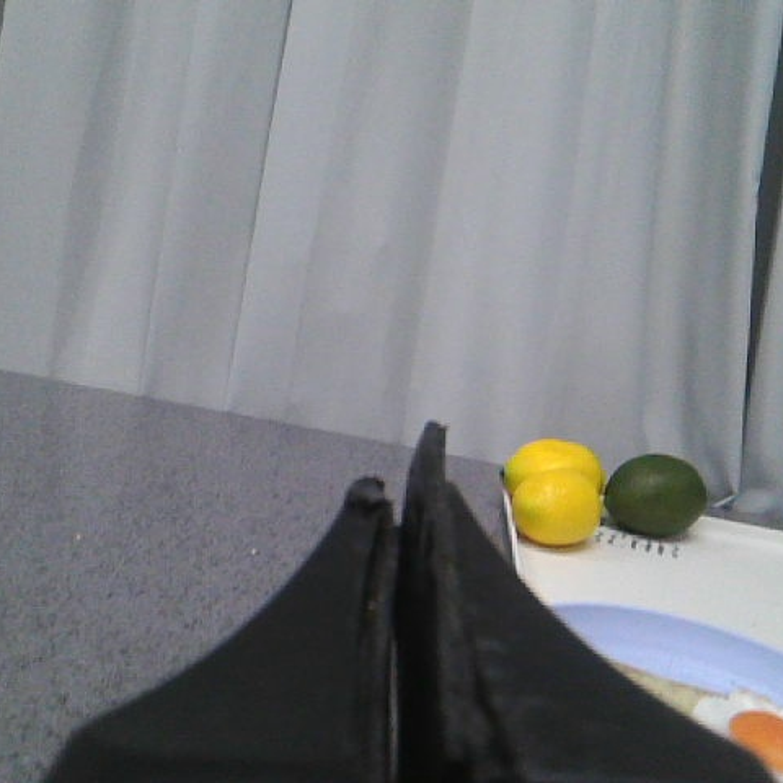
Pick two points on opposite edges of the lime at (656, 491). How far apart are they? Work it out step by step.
Physical span ~ 6.7 cm
Endpoints: (656, 454), (656, 535)
Apparent span = 535 - 454 = 81 px
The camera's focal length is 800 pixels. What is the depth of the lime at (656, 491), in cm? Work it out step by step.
Distance = focal length * physical span / apparent span = 800 * 6.7 / 81 = 66.2 cm
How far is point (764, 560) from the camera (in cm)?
66.3
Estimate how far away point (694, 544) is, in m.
0.67
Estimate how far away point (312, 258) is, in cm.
79.3
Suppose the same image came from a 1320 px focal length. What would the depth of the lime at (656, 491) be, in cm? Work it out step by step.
Distance = focal length * physical span / apparent span = 1320 * 6.7 / 81 = 109.2 cm
